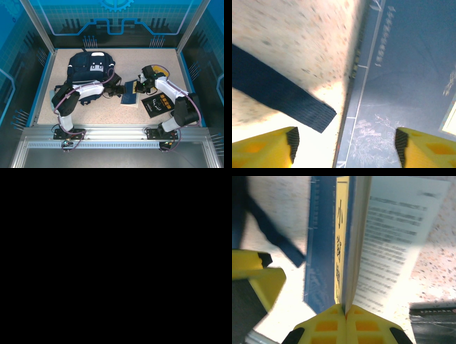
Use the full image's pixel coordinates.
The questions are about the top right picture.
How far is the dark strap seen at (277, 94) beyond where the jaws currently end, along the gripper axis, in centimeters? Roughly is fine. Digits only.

2

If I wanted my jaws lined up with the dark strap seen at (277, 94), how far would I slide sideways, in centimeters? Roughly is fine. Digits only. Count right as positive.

-5

